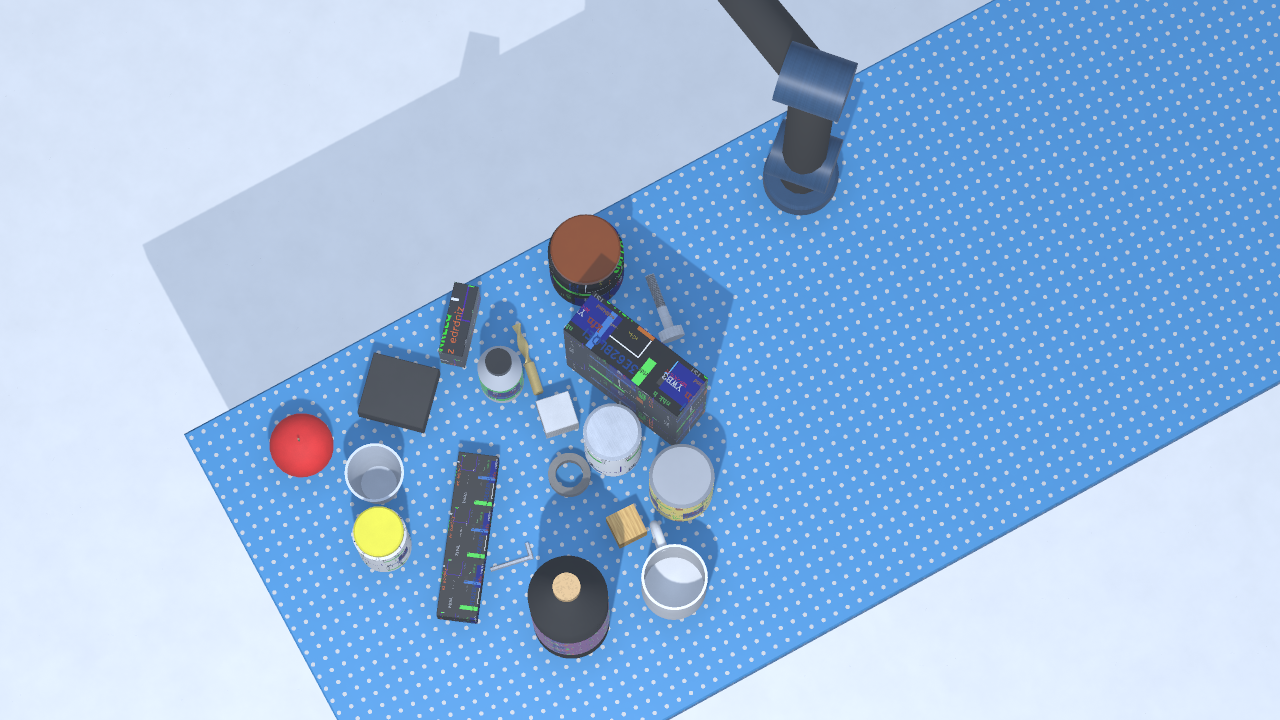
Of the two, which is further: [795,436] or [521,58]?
[521,58]

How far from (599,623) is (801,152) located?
567 millimetres

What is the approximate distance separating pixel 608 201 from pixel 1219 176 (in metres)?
1.02

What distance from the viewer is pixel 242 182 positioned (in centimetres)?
542.0

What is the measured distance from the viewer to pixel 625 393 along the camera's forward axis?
14.860 feet

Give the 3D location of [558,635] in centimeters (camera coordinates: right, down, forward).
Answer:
(-8.9, 30.1, 437.0)

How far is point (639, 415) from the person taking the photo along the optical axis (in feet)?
15.10

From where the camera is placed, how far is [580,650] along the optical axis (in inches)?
177.84

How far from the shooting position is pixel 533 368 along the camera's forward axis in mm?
4639

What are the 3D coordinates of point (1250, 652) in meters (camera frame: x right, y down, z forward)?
(0.809, 0.387, 5.303)

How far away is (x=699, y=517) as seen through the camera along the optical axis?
4619 mm

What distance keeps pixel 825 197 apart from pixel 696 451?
0.35m

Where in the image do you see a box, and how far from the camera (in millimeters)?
[399, 392], 4611 millimeters

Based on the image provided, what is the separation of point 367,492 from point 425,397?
12.9 cm

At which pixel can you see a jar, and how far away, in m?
(382, 539), 4.485 m

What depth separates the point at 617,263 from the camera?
454.7 centimetres

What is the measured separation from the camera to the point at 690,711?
5.29 m
